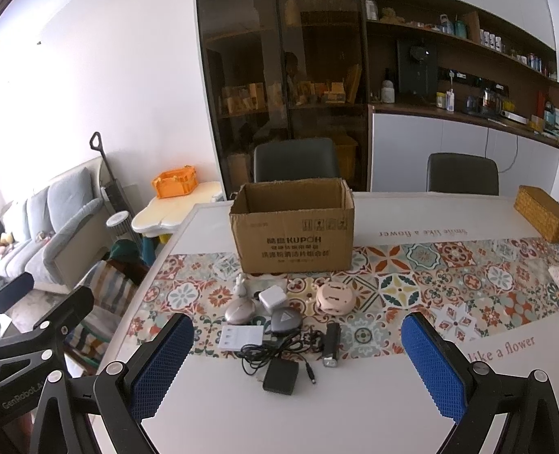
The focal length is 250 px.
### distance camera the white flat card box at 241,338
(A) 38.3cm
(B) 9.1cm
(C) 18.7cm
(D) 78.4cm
(A) 38.3cm

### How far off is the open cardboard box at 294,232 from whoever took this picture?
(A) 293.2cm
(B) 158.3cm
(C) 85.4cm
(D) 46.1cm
(D) 46.1cm

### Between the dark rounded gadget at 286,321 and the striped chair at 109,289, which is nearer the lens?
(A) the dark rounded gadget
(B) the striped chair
(A) the dark rounded gadget

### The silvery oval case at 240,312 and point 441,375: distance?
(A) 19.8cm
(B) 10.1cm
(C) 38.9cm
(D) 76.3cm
(C) 38.9cm

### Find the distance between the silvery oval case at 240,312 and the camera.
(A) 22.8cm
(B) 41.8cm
(B) 41.8cm

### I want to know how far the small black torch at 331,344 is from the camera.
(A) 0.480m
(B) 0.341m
(B) 0.341m

